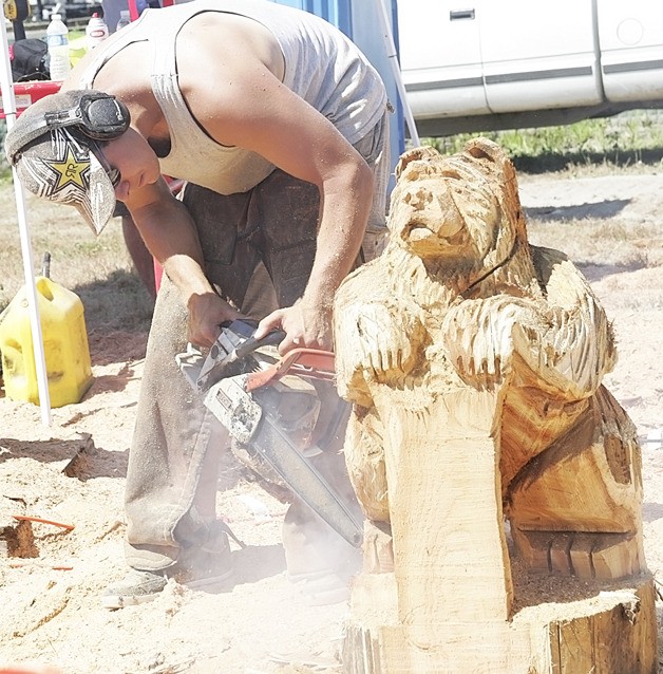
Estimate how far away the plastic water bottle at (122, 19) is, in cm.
1235.2
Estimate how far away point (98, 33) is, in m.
11.59
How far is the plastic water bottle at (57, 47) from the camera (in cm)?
1150.0
